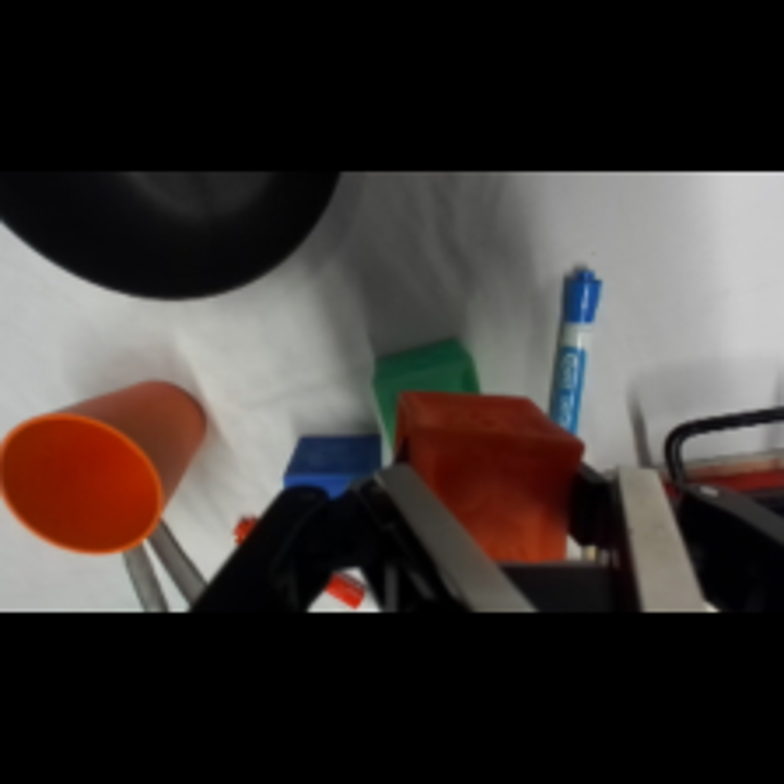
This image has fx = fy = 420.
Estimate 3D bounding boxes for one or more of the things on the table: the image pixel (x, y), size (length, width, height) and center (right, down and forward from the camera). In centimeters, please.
blue marker: [586, 288], [9.5, 1.9, 1.6], [11.0, -2.5, 25.8] cm

